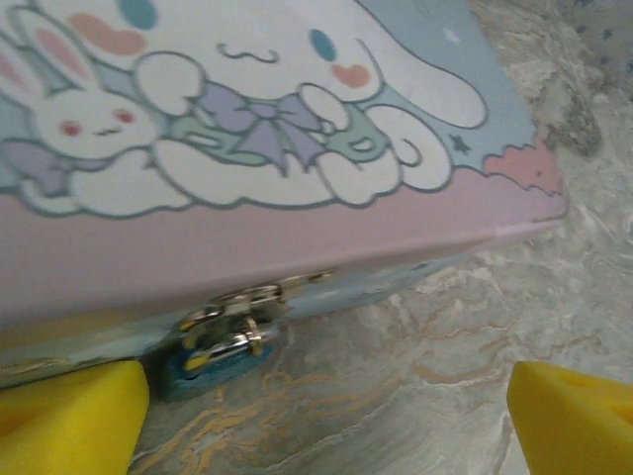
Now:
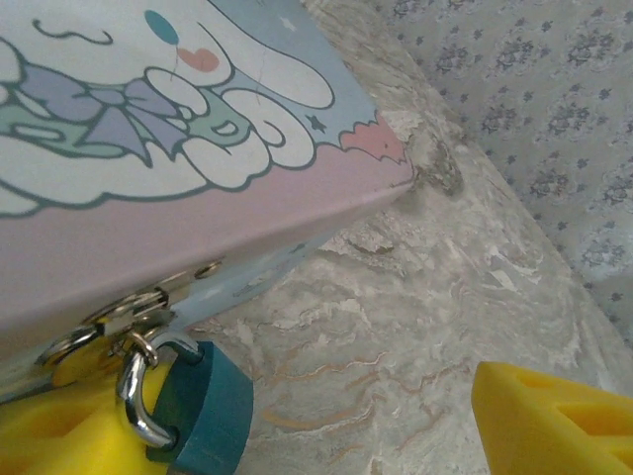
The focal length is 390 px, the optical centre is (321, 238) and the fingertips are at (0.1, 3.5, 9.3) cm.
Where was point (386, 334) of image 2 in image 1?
[516, 303]
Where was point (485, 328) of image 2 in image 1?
[619, 300]
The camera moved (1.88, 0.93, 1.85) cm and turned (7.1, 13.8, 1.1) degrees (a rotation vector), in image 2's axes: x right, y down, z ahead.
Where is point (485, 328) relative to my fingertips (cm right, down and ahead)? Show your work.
Match in image 1: (619, 300)
Lens distortion: small, but the point shifts too little to triangulate reliably
Depth: about 25.5 cm
Right of the camera = (x - centre x) * depth / focal length = (485 - 321) * 25.5 / 390 = 10.7 cm
Down from the camera = (y - centre y) * depth / focal length = (328 - 238) * 25.5 / 390 = 5.9 cm
From the fingertips = (right, down, depth) - fingertips = (10.7, 5.9, 25.5) - (0.1, 3.5, 9.3) = (10.6, 2.4, 16.2) cm
Between the fingers? no
